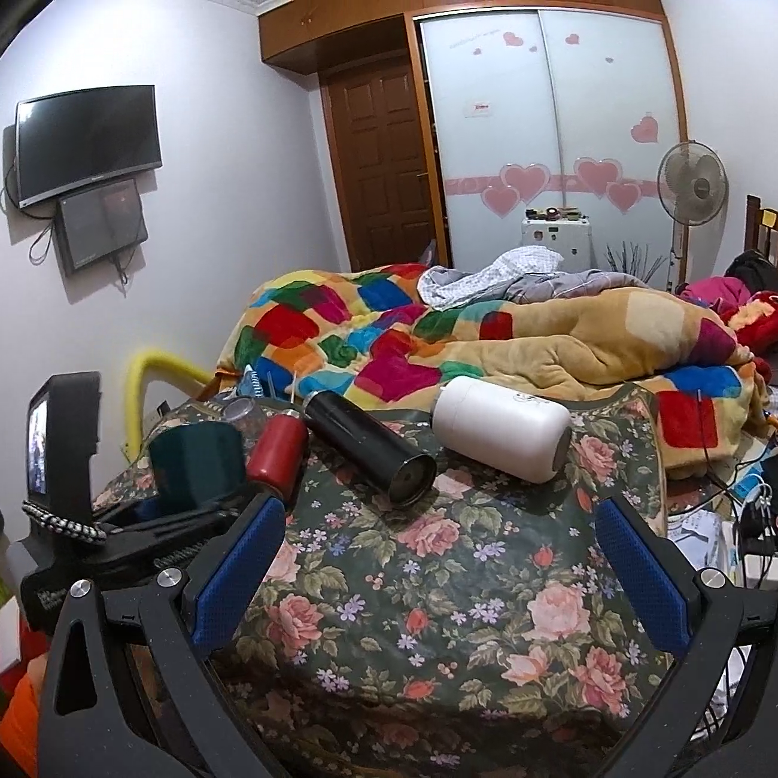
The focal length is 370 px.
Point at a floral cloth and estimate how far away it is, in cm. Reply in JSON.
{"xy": [466, 633], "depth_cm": 25.7}
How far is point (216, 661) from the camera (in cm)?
24.8
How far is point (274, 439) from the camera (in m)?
0.413
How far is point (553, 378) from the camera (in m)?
0.667
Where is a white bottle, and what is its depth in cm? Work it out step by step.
Pixel: (509, 430)
Edge pixels: (488, 465), (513, 390)
Span in the image = sqrt((513 - 488)^2 + (465 - 390)^2) = 79 px
Actual span ≈ 8.1 cm
Distance = focal length * actual span / span in the image = 370 * 8.1 / 79 = 37.9 cm
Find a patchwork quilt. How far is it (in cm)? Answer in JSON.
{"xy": [359, 336], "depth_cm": 97.5}
